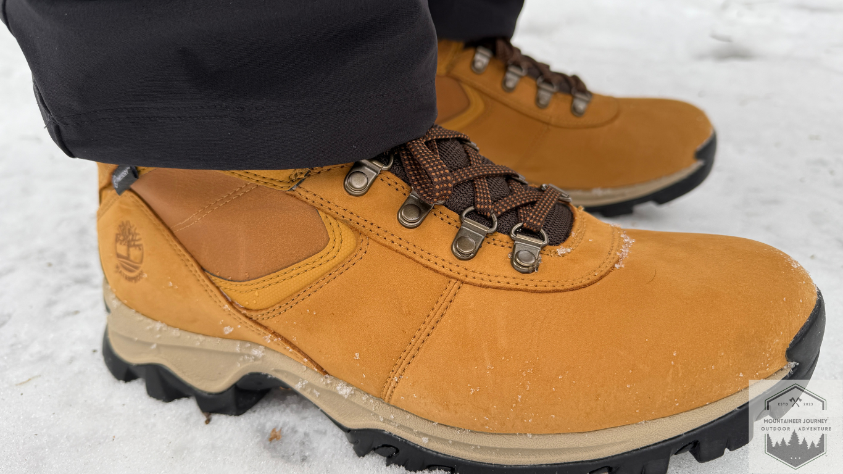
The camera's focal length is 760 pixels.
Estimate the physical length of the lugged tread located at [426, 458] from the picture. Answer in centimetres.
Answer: 28.3 cm
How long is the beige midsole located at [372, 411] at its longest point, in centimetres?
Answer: 27.9 cm
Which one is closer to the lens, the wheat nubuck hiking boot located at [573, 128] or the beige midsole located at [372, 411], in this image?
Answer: the beige midsole
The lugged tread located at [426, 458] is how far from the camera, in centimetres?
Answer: 31.1 cm
